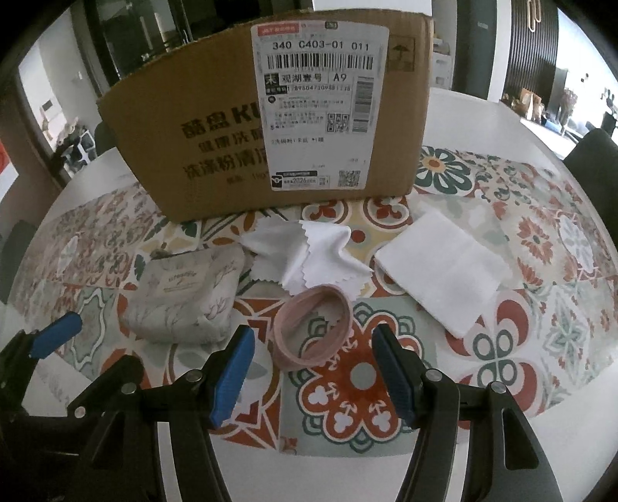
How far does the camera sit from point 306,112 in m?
0.126

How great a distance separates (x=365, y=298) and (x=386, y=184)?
0.095 m

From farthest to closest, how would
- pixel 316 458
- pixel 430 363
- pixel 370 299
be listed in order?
pixel 370 299 > pixel 430 363 > pixel 316 458

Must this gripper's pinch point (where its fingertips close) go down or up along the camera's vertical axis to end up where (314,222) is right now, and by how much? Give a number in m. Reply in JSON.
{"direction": "up", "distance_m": 0.064}

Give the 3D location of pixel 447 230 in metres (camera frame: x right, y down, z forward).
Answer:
(0.106, -0.028, 0.165)

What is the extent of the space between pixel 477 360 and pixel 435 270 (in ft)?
0.226

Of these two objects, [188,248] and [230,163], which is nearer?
[230,163]

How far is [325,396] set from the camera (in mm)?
120

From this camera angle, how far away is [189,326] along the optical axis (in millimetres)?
119

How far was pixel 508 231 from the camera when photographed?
0.161 m

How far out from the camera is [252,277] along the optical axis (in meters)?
0.166

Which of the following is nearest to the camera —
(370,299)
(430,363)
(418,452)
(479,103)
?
(418,452)

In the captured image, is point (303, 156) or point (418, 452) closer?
point (418, 452)

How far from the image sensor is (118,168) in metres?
0.366

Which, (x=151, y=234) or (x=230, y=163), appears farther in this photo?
(x=151, y=234)

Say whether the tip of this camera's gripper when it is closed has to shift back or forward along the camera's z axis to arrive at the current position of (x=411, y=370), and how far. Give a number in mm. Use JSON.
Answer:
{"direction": "back", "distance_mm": 51}

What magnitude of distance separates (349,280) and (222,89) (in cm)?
14.8

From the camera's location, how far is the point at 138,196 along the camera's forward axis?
26.7 cm

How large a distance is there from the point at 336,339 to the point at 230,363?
60 mm

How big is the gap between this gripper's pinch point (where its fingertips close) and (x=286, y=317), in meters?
0.018

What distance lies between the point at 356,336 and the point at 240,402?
0.082 metres

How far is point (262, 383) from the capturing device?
0.419 ft

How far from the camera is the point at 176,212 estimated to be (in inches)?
7.69

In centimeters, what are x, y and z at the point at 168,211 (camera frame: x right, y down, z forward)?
(-13.7, -5.1, 19.3)

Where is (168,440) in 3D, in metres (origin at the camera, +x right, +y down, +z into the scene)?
(-0.099, 0.120, 0.107)

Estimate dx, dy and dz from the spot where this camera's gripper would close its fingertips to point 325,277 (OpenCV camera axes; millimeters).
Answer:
(7, -29, 28)

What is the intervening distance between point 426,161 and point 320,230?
166 millimetres
